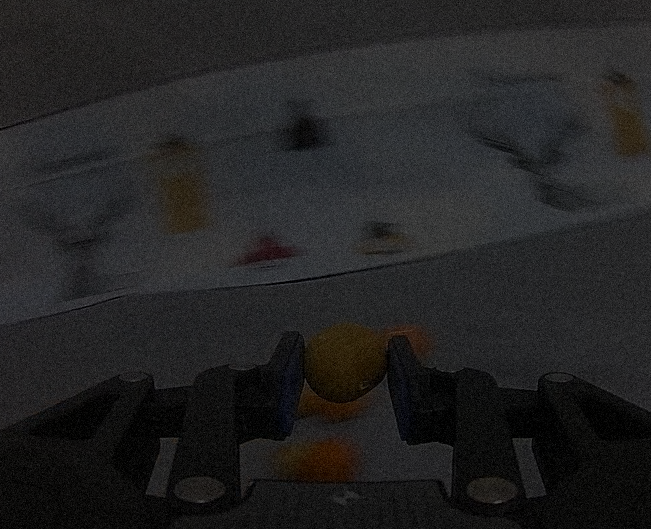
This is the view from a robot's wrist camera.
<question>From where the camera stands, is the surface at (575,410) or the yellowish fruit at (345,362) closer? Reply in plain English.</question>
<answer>The surface at (575,410).</answer>
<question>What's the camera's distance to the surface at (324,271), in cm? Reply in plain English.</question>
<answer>About 54.8 centimetres from the camera.</answer>
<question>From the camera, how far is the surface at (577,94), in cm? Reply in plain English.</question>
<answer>Somewhere near 59.2 centimetres.</answer>
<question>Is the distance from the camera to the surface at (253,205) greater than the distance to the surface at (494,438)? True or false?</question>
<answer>True.</answer>
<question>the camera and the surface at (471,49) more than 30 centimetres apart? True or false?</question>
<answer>True.</answer>
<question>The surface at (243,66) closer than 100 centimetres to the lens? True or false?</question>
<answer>True.</answer>
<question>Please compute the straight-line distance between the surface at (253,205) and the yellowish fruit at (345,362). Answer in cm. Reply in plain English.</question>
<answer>Roughly 51.6 centimetres in a straight line.</answer>
